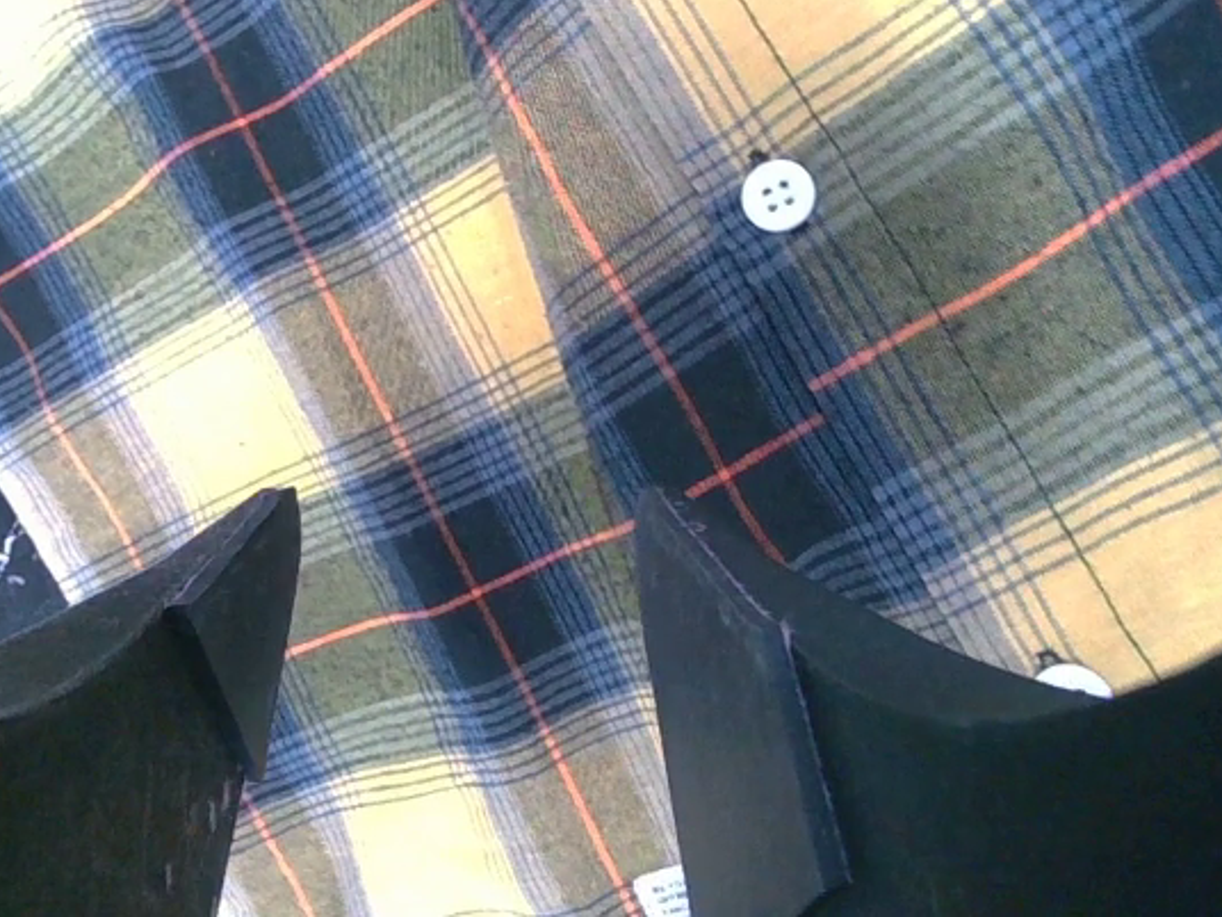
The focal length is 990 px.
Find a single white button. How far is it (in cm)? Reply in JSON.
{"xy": [778, 195], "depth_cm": 17.3}
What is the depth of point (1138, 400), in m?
0.160
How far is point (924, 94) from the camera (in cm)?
16.2
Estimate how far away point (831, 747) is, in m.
0.069
